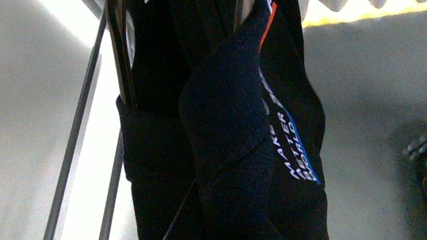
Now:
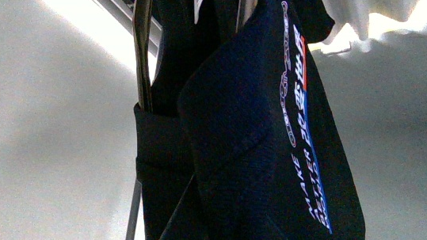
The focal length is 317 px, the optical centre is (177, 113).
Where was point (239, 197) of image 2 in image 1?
on the gripper
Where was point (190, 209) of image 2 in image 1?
on the gripper
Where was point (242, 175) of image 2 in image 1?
on the gripper
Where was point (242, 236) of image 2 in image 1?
on the gripper
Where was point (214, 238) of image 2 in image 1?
on the gripper
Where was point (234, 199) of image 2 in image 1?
on the gripper
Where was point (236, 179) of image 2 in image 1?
on the gripper
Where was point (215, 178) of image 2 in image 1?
on the gripper
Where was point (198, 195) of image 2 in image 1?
on the gripper
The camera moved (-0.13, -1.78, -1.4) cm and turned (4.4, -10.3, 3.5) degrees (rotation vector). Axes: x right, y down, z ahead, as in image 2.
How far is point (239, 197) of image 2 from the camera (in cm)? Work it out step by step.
Same point in image 1: it moves with the camera, so can't triangulate
Depth by eye: about 6.4 cm
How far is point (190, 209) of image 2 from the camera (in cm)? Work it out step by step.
Same point in image 1: it moves with the camera, so can't triangulate
Depth by eye: about 6.9 cm
